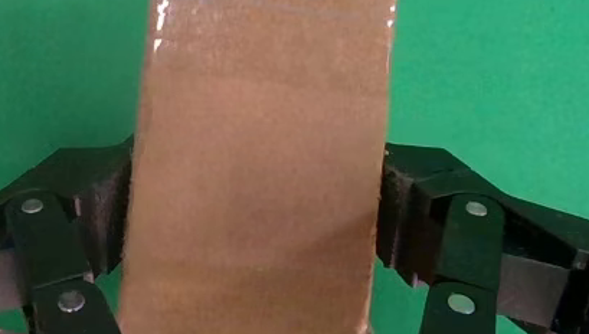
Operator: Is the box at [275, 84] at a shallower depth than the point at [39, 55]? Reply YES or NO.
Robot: YES.
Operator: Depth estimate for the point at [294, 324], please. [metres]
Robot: Around 0.138 metres.
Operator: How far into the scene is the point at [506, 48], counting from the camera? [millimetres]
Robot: That's 379 millimetres.
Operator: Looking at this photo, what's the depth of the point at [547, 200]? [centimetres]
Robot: I'd say 38.8 centimetres.
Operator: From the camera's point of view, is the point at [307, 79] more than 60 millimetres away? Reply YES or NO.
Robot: YES.
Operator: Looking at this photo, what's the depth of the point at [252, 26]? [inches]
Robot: It's roughly 5.1 inches from the lens.
